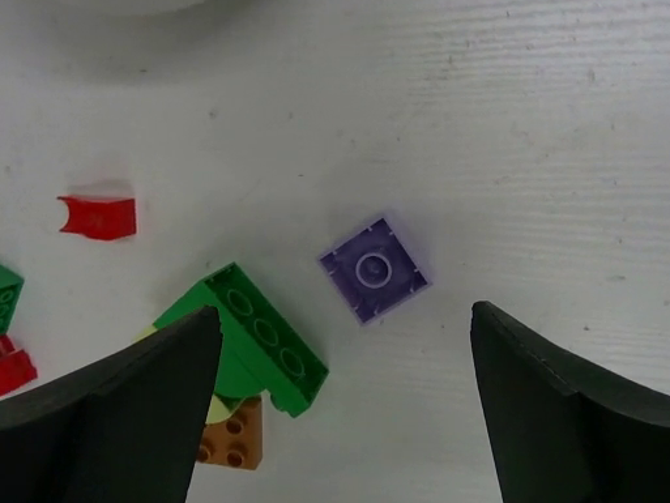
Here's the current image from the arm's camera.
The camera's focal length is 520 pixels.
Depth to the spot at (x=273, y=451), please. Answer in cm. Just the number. 24.0
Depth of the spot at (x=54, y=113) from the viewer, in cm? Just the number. 23.0
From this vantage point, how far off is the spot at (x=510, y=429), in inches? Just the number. 4.2
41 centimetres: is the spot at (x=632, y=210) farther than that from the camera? No.
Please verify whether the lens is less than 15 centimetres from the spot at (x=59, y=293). No.
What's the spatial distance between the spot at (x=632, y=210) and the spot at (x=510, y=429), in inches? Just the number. 4.7
